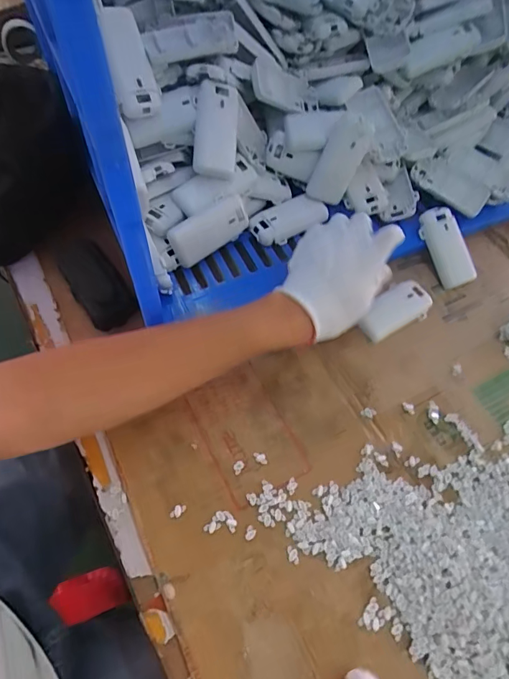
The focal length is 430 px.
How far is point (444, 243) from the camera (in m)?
0.517
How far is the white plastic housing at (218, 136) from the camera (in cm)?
46.1
